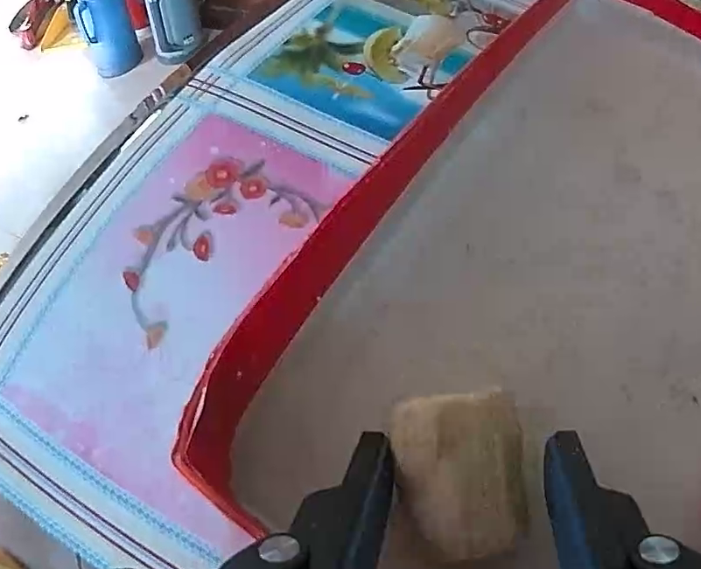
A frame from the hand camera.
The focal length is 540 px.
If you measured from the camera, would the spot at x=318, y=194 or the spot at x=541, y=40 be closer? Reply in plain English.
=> That would be the spot at x=318, y=194.
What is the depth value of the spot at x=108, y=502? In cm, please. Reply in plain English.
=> Estimated at 12.7 cm.
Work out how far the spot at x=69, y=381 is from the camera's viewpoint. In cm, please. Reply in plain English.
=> Its depth is about 14.2 cm.
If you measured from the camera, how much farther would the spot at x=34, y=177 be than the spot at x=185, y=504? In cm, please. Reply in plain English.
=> by 112.1 cm
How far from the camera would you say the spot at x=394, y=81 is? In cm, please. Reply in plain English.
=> I'd say 20.8 cm.
